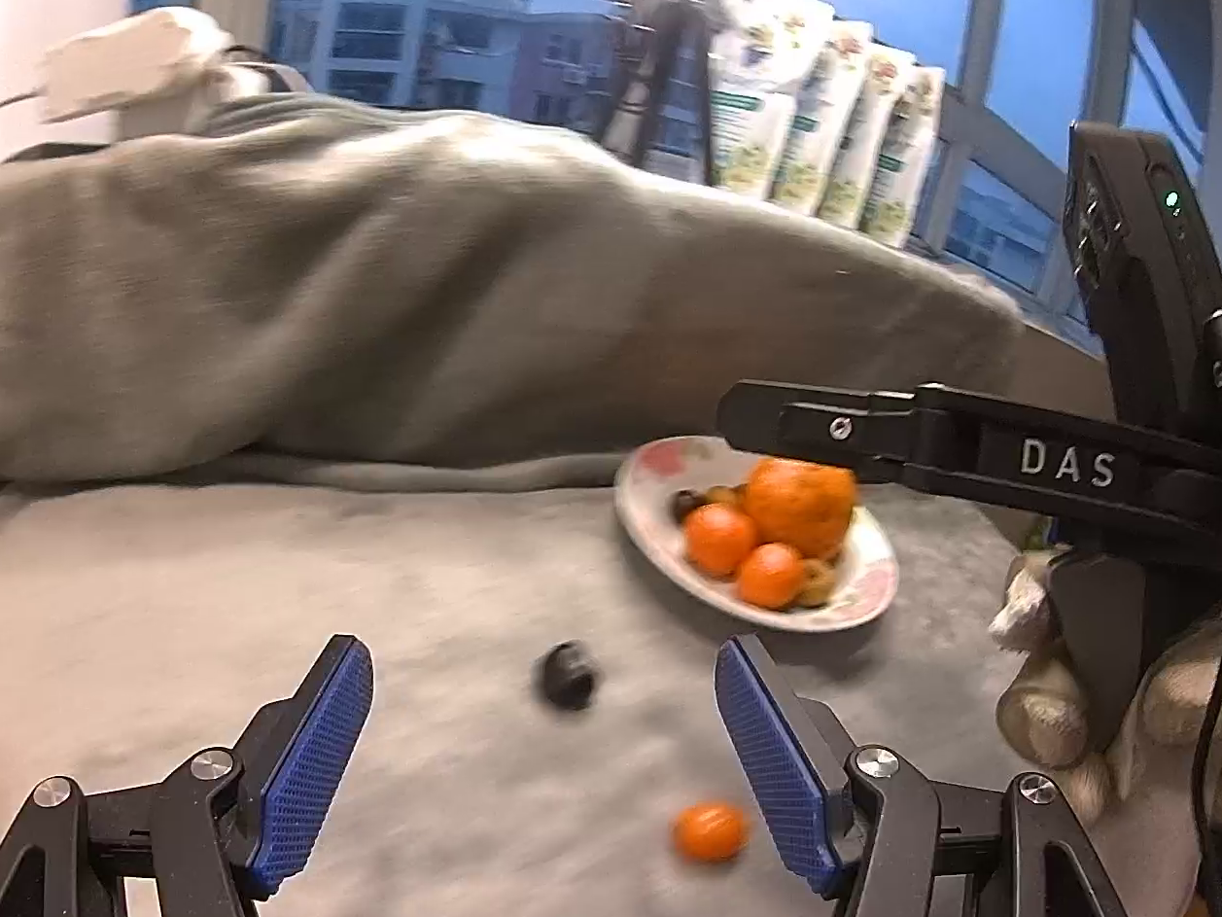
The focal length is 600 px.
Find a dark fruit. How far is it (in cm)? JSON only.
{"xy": [568, 675], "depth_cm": 24.0}
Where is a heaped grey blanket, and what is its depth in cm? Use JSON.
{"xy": [410, 279], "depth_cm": 28.5}
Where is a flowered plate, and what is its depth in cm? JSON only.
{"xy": [869, 595], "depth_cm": 30.0}
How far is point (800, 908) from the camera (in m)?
0.170
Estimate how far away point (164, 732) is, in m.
0.189
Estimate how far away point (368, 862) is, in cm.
17.2
